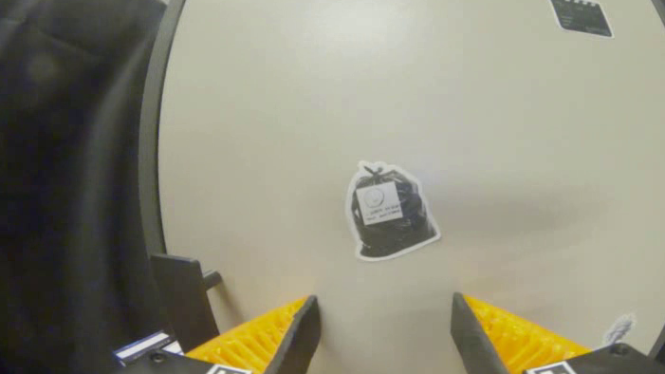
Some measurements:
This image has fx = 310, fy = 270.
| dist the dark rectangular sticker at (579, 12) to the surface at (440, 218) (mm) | 160 |
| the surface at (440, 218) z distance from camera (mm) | 134 |
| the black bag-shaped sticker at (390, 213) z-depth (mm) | 141 |
